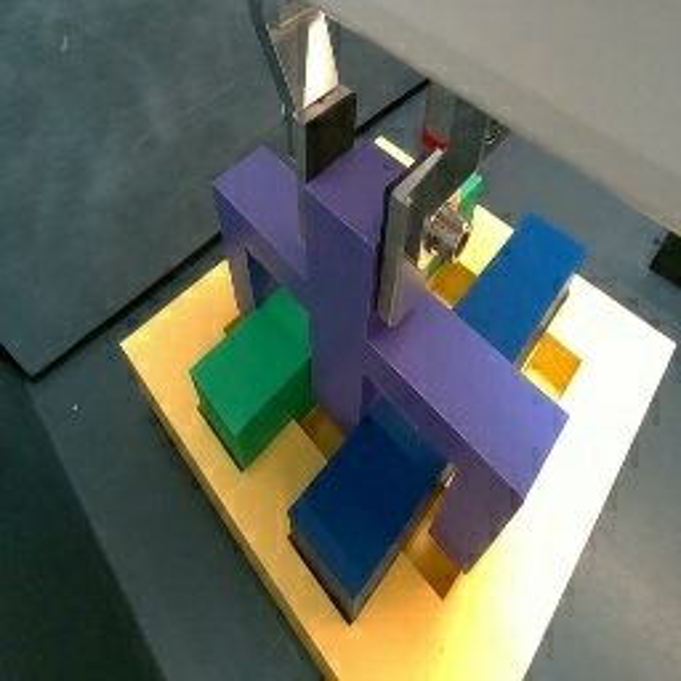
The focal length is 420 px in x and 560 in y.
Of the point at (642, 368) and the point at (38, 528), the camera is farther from the point at (642, 368).
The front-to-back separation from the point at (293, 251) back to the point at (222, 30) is 7.1 inches.
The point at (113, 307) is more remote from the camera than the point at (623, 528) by 2.6 inches.
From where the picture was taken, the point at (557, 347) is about 9.6 inches away.
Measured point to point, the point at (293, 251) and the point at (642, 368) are 8.0 inches apart.
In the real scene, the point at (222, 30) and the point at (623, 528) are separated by 15.8 inches, point to point.
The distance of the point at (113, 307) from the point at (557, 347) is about 12.0 inches.
